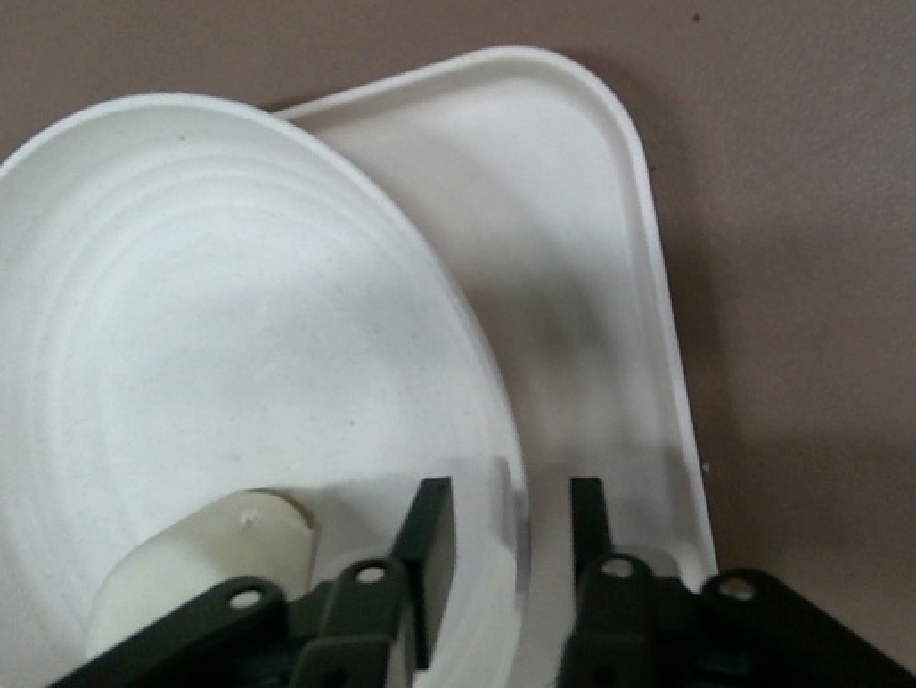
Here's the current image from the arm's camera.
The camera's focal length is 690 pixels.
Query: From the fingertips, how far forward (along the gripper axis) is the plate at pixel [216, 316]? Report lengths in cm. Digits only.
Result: 3.9
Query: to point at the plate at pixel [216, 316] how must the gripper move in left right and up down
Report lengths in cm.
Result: left 8.6 / up 4.1
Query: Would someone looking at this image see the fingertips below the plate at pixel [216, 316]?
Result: yes
